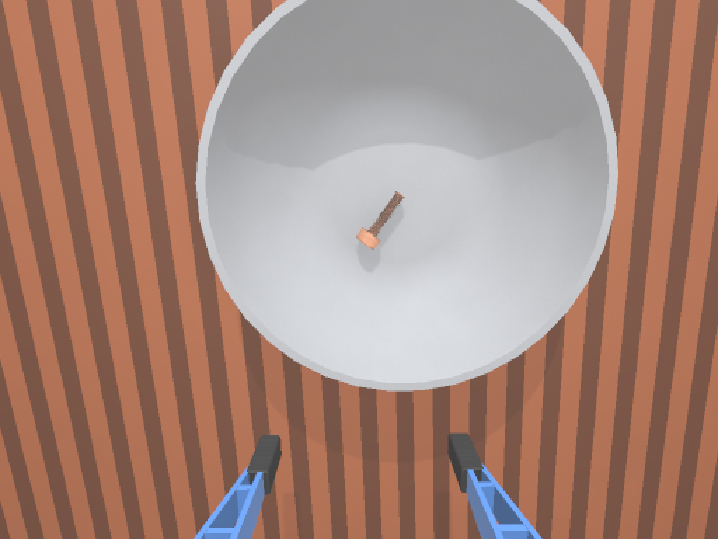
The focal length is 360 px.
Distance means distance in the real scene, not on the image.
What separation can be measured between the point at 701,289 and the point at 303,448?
0.20m

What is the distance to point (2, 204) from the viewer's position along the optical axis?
0.512 feet

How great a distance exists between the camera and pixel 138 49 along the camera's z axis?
145mm

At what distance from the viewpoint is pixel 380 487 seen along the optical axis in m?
0.18

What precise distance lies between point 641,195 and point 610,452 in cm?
12.4

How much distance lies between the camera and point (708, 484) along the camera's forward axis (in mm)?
182

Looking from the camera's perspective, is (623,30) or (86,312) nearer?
(623,30)

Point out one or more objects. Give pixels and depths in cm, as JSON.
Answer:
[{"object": "bolt", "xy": [379, 223], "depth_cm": 14.7}, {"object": "bowl", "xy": [428, 134], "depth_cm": 14.7}]

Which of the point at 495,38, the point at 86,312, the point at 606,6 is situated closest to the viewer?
the point at 495,38

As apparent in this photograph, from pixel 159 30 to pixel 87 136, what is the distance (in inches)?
2.06

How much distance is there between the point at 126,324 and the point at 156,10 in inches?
5.18

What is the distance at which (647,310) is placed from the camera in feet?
0.54

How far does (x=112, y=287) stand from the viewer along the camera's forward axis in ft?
0.54

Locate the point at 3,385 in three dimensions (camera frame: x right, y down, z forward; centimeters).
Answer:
(-16.8, 5.5, 17.2)

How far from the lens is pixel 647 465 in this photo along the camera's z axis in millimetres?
180

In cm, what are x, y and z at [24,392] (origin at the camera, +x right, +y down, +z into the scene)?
(-15.9, 5.8, 17.3)

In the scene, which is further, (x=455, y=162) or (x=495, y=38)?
(x=455, y=162)

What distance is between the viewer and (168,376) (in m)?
0.17
